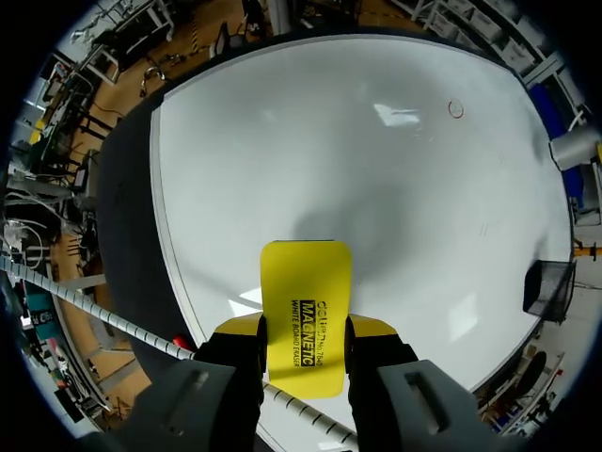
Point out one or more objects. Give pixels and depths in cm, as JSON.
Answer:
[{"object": "yellow eraser", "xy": [306, 283], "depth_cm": 10.1}]

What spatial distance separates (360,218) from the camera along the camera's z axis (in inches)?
6.54

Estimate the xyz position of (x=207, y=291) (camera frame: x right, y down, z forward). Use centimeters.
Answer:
(-9.5, 5.8, 16.8)

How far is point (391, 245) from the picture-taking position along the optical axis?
16.5cm

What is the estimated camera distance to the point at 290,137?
6.73 inches

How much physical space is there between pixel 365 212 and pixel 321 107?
113 mm

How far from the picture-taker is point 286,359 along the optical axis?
0.097m

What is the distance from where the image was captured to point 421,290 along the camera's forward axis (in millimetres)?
162

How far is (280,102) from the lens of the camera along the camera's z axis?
0.567 ft

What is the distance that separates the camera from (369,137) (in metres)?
0.169

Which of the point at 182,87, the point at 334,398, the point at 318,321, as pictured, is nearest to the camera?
the point at 318,321

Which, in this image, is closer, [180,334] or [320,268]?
[320,268]

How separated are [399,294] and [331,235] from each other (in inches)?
3.33

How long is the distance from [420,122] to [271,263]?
0.208m

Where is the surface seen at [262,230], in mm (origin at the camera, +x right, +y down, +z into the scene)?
(-37, 0, 168)

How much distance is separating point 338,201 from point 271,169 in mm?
65

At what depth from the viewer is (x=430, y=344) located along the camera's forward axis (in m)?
0.159
